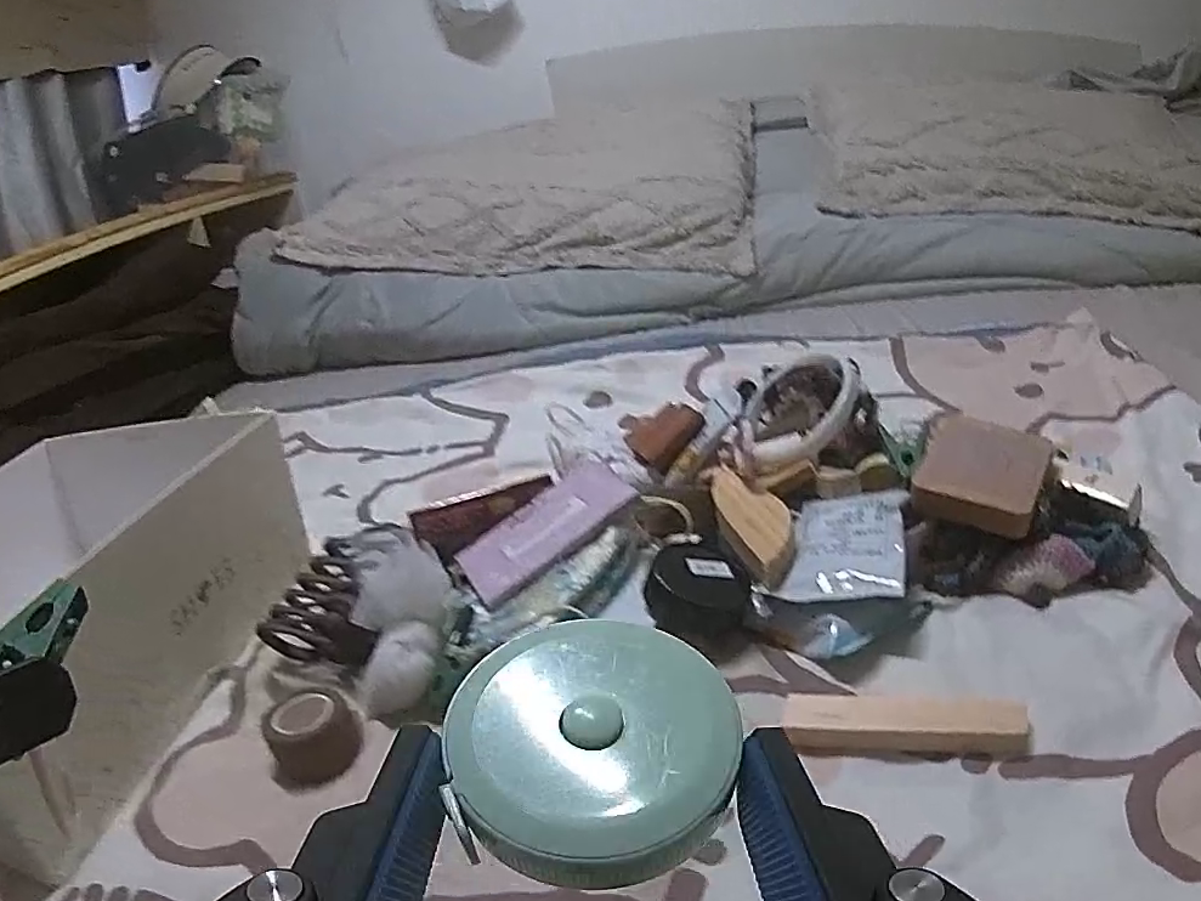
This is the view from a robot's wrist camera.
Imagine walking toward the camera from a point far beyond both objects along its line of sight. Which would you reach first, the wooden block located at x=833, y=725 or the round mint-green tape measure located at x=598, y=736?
The wooden block
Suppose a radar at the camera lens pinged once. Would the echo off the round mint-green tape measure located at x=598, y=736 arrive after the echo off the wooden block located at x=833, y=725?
No
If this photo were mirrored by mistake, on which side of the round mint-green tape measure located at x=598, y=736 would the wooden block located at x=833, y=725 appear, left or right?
Left
